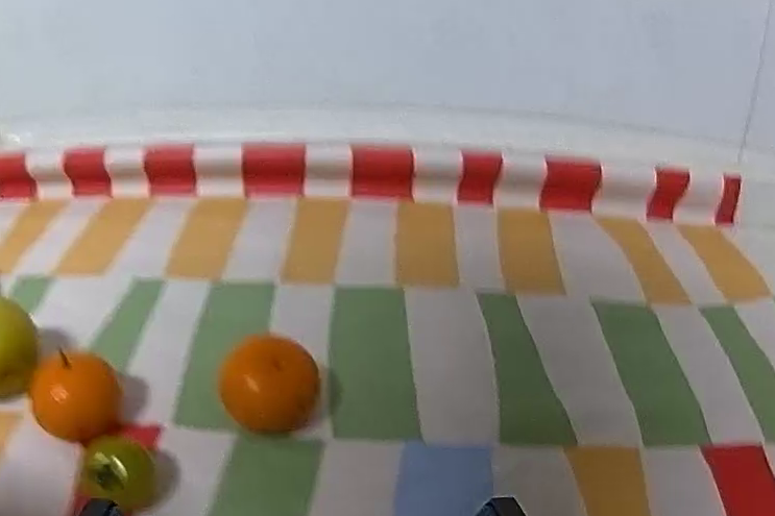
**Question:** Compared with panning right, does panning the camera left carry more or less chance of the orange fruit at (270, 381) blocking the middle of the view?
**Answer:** more

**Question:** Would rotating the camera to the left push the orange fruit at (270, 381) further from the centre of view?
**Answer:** no

